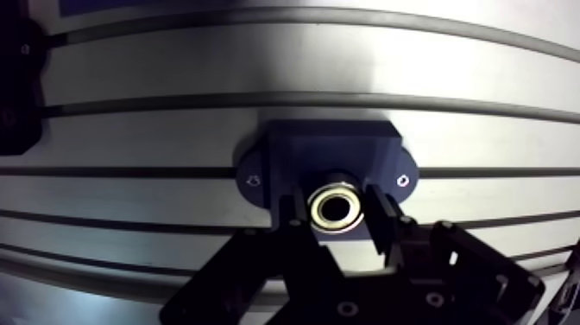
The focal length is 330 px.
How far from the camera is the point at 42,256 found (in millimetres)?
277

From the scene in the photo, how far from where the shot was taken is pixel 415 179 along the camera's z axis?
20.5 centimetres

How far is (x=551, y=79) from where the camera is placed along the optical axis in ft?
0.57

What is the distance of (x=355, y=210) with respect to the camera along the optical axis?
0.18 metres

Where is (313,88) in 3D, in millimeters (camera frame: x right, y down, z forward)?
(21, -45, 188)

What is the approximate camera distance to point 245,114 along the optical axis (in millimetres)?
198

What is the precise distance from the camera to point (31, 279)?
0.28 meters

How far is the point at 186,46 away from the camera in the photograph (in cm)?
17.8

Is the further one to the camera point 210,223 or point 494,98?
point 210,223

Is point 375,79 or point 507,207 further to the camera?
point 507,207

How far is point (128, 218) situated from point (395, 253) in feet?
0.67

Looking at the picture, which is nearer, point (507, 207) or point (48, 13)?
point (48, 13)

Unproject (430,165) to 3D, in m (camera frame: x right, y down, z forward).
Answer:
(0.105, 0.000, 0.211)

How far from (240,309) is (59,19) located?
0.665 feet

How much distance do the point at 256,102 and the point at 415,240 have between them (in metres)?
0.13

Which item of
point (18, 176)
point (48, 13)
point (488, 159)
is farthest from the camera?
point (18, 176)

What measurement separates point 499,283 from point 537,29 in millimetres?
178

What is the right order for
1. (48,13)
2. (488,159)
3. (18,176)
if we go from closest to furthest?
1. (48,13)
2. (488,159)
3. (18,176)

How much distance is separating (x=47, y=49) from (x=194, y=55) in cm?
11.0

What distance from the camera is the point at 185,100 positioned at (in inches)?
7.92

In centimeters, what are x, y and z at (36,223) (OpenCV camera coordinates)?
(-23.0, 5.5, 25.2)

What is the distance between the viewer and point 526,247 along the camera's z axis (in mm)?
251

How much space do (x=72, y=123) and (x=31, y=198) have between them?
0.336ft
